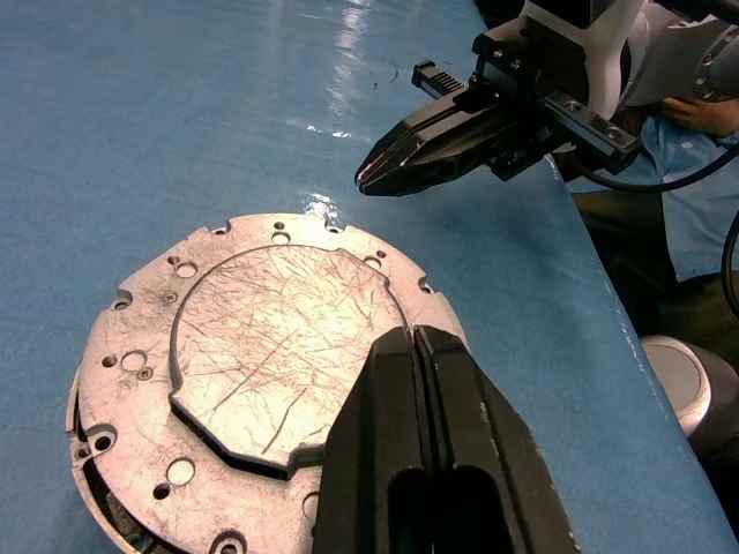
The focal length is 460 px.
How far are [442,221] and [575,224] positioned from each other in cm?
9.6

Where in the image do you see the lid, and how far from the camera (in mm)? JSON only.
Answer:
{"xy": [247, 347], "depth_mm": 99}

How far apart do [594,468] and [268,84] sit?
0.293 metres

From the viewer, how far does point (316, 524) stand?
5.8 centimetres

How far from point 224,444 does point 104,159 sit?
20.0 cm

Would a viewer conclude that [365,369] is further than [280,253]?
No

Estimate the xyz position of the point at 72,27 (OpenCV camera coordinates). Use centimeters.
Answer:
(-19.4, -16.6, 29.3)

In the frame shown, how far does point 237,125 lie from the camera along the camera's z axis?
0.272 m

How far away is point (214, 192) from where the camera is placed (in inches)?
9.15

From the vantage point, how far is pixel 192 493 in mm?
80

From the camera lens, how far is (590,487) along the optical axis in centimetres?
17.0

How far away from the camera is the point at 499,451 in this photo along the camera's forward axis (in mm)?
64

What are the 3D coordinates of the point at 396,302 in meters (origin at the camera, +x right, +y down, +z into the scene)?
(0.007, 0.006, 0.118)

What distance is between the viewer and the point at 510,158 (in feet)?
0.666

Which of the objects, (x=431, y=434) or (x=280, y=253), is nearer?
(x=431, y=434)

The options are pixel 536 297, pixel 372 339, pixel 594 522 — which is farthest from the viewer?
pixel 536 297

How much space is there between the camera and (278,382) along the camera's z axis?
0.094 metres

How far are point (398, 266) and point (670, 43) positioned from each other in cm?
20.7
